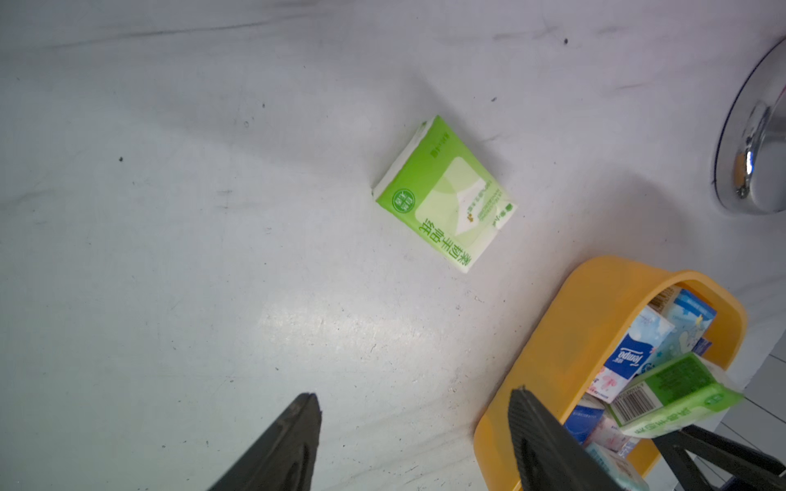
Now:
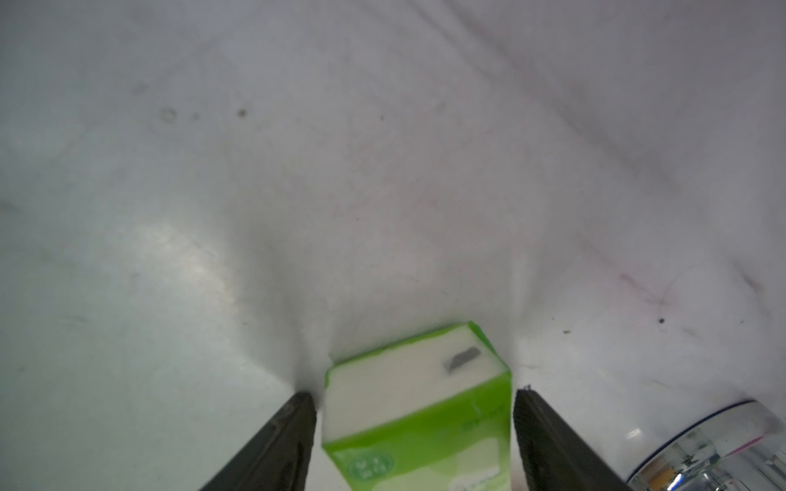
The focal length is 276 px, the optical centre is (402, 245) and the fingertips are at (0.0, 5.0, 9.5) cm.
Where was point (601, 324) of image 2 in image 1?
[516, 77]
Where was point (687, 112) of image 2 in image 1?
out of view
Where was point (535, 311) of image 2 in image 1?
[459, 100]
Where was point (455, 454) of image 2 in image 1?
[443, 175]
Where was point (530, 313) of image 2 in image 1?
[457, 103]
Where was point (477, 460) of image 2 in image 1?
[462, 177]
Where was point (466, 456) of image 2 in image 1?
[451, 175]
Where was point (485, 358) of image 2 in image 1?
[429, 121]
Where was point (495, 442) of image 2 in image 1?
[462, 160]
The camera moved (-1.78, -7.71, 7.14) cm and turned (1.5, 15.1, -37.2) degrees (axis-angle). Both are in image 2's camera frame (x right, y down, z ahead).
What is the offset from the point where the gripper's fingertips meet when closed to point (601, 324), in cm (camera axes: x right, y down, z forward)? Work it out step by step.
Match in image 1: (516, 77)
Lens distortion: small, but non-square pixels can throw off triangulation
Depth by eye ≈ 12.0 cm
Right of the camera ≈ 8.7 cm
Down from the camera ≈ 3.2 cm
Offset = (right, down, depth) - fingertips = (8.7, 3.2, 12.0) - (0.0, 5.0, 9.5) = (8.7, -1.8, 2.5) cm
Would closing now pinch that exact spot? no
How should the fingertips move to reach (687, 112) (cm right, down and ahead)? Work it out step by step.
Match in image 1: out of view, so can't triangulate
Depth by eye ≈ 7.8 cm
Right of the camera ≈ 8.1 cm
Down from the camera ≈ -3.6 cm
Offset = (right, down, depth) - fingertips = (8.1, -3.6, 7.8) - (0.0, 5.0, 9.5) = (8.1, -8.6, -1.7) cm
Would closing now pinch that exact spot? no
